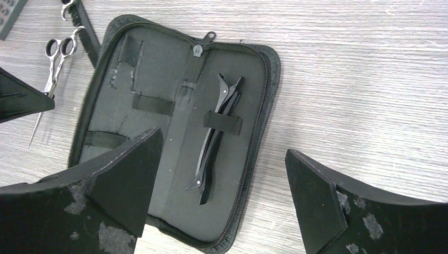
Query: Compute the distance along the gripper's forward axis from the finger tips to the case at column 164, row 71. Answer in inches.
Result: About 4.9 in.
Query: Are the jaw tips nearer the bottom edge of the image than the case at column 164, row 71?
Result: Yes.
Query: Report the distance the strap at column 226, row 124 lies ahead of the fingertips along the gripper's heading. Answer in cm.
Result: About 6.3 cm.
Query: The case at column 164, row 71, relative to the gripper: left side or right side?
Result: Left.
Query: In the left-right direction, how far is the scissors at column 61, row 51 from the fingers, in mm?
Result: 220 mm left.
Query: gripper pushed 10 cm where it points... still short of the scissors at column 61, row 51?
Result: Yes.
